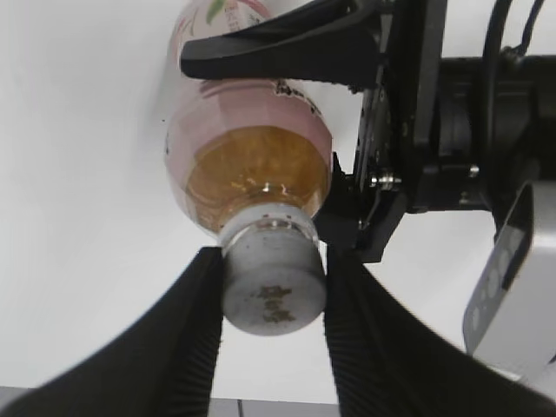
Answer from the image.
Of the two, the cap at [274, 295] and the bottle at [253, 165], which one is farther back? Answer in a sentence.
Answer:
Comparing the bottle at [253, 165] and the cap at [274, 295], the more distant object is the bottle.
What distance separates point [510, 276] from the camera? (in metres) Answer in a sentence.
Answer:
Along the camera's viewing axis, point [510, 276] is 0.117 metres out.
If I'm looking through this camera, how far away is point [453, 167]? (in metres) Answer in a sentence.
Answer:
The camera sees point [453, 167] at a depth of 0.145 metres.
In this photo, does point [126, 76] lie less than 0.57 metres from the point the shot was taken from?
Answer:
yes
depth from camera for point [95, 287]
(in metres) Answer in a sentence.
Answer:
The range from the camera to point [95, 287] is 0.397 metres.
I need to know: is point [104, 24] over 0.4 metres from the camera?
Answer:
no
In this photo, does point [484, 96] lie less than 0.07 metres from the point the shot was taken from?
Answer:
no
